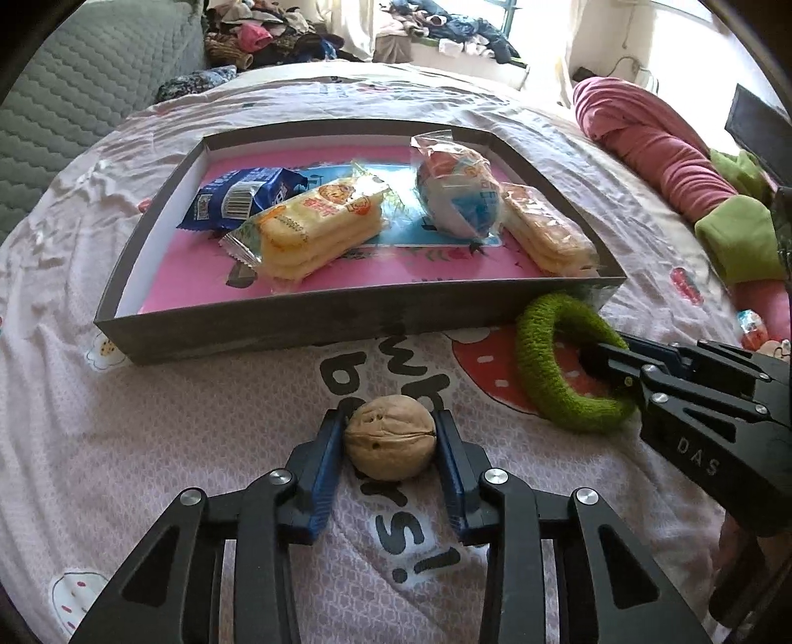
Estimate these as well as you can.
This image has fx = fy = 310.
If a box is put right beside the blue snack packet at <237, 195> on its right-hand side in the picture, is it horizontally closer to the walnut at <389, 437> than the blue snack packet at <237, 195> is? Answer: yes
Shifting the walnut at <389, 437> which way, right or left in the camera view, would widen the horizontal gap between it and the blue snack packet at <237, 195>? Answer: right
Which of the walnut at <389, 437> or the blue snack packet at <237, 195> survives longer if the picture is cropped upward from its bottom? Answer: the blue snack packet
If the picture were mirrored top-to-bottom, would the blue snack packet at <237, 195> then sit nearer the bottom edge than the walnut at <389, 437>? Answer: yes
